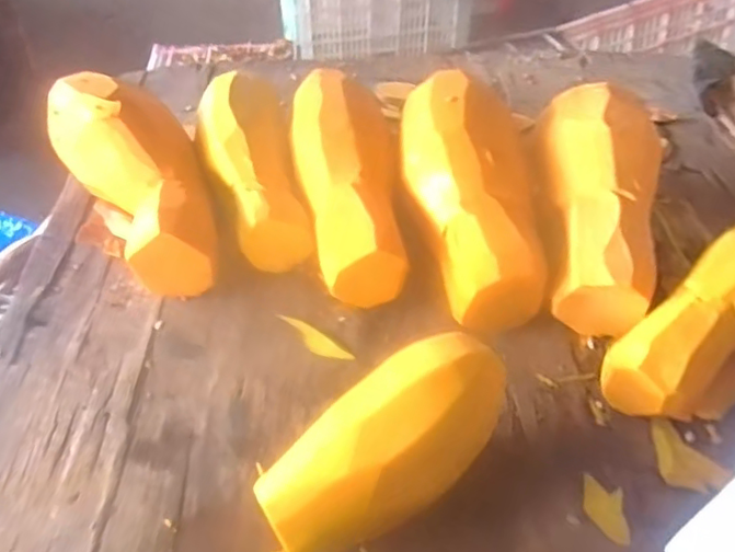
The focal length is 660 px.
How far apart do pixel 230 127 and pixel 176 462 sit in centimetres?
41.3

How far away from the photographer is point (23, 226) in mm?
1020

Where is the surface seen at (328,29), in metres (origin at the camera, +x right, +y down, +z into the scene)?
(-0.117, -0.695, 1.919)

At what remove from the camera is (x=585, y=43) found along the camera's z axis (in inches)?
55.98

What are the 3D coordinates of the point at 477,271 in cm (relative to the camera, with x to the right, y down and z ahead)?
(11.2, -0.3, 69.5)

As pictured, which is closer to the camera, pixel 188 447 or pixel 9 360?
pixel 188 447

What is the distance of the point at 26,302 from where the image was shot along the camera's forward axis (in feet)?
2.57

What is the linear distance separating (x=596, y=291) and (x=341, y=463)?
12.68 inches

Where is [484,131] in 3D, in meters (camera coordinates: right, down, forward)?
(0.129, -0.159, 0.763)

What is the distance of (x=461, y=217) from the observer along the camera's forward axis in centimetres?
71.5

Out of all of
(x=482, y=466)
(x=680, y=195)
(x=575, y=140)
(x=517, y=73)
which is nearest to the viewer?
(x=482, y=466)

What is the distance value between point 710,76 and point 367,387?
0.85 m

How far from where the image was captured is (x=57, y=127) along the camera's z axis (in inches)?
34.70

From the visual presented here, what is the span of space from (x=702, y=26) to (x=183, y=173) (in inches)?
51.89

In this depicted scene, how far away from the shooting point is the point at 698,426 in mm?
651

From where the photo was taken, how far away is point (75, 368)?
701mm

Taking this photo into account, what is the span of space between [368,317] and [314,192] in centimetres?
16.1

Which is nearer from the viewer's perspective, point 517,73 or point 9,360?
point 9,360

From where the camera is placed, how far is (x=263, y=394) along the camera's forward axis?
26.68 inches

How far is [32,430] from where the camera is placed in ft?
2.10

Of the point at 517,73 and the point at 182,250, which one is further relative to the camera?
the point at 517,73

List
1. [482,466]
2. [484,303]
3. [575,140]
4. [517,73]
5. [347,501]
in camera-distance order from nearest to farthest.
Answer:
1. [347,501]
2. [482,466]
3. [484,303]
4. [575,140]
5. [517,73]

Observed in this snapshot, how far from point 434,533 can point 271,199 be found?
422 millimetres
